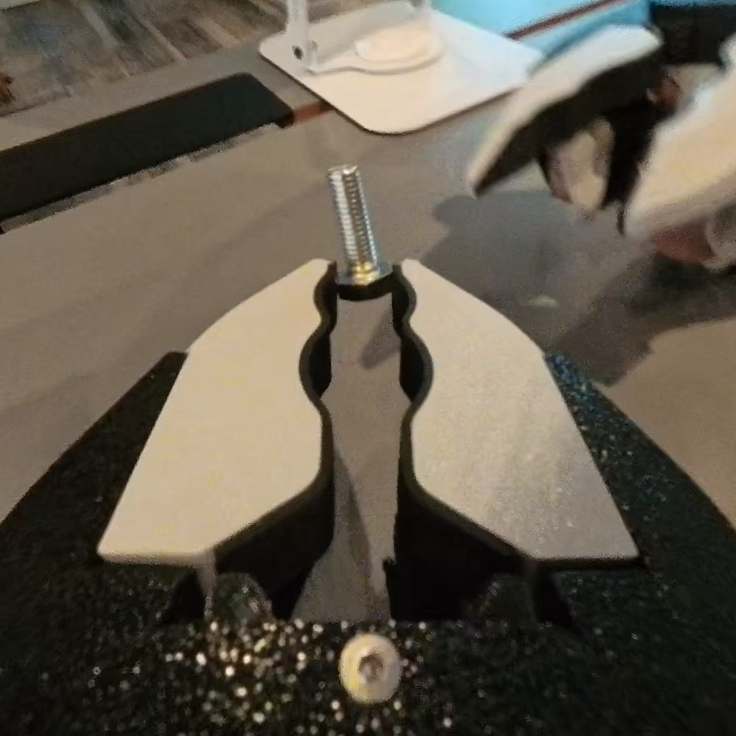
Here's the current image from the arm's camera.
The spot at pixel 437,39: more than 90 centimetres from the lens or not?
No
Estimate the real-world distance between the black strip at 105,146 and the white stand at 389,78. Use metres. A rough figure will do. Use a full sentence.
The vector from the black strip at 105,146 to the white stand at 389,78 has a length of 0.22 metres.
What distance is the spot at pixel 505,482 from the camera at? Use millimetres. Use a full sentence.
The spot at pixel 505,482 is at a depth of 75 millimetres.
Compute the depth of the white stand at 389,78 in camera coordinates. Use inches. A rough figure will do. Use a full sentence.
The depth of the white stand at 389,78 is 15 inches.
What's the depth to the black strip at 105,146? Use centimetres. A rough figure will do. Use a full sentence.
The camera is separated from the black strip at 105,146 by 36 centimetres.
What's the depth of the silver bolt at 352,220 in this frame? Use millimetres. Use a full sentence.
The silver bolt at 352,220 has a depth from the camera of 115 millimetres.
